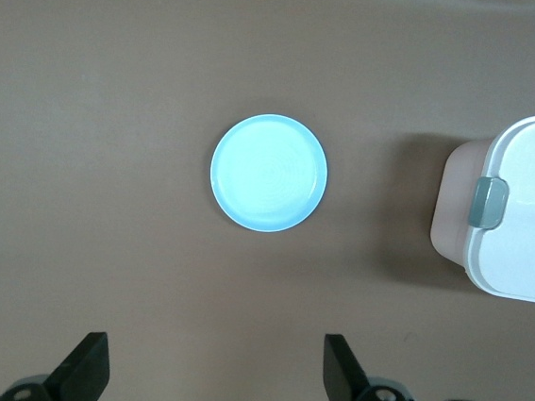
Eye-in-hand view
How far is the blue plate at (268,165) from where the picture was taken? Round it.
It's roughly 59 cm from the lens.
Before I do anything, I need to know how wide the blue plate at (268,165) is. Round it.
19 cm or so.
